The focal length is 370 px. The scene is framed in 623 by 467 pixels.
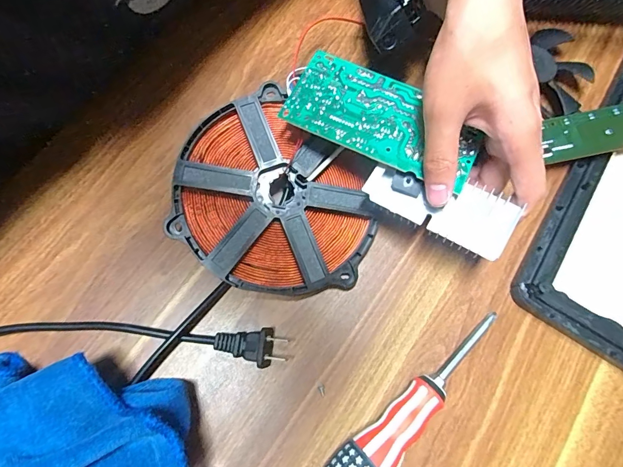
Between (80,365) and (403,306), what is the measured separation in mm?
225

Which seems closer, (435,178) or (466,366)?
(435,178)

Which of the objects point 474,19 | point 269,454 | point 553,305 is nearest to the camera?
point 474,19

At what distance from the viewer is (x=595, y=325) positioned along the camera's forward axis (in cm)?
27.9

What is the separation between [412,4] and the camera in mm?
289

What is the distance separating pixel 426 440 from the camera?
263mm

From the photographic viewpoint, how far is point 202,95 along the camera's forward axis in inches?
13.07

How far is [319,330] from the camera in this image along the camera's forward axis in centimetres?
28.0

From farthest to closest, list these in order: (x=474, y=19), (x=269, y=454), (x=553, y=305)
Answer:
(x=553, y=305), (x=269, y=454), (x=474, y=19)

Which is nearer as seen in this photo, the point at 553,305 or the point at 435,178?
the point at 435,178

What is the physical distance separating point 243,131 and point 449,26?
0.535ft

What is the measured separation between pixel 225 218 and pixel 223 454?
16.8cm

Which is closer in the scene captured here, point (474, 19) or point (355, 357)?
point (474, 19)

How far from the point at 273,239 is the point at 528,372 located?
0.22 meters

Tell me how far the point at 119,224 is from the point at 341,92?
0.21 m

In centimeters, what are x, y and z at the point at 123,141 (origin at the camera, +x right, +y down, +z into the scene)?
(-16.2, -8.0, 31.8)

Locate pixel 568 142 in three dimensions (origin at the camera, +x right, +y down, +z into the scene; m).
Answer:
(0.222, -0.079, 0.318)

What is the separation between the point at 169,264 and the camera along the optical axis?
28.8 cm

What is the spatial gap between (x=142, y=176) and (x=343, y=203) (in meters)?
0.17

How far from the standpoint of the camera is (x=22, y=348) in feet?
0.89

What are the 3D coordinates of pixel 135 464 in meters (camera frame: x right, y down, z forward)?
(-0.101, 0.133, 0.211)

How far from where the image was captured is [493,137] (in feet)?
0.77

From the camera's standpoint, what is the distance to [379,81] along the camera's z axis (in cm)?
29.0
